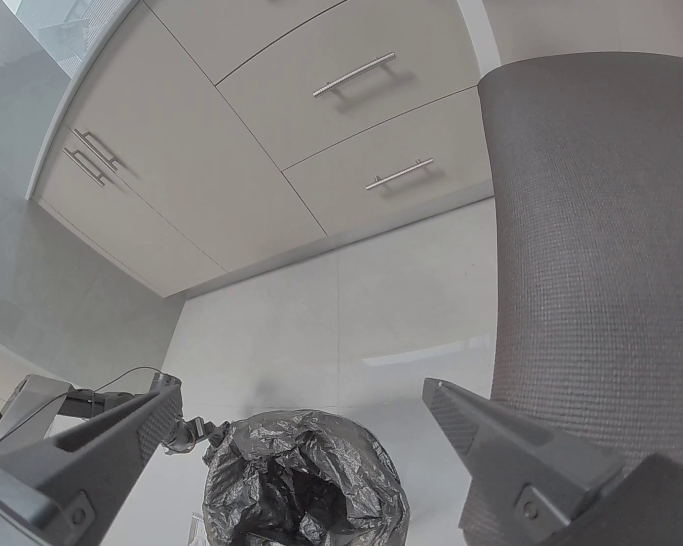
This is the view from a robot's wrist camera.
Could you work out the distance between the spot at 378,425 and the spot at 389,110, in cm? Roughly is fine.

60 cm.

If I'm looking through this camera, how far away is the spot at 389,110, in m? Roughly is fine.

0.42 m.

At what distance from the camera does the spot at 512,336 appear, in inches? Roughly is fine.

3 in.

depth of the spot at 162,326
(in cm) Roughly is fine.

89 cm.

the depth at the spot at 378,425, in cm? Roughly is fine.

47 cm.

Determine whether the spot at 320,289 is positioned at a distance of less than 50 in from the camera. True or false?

True.

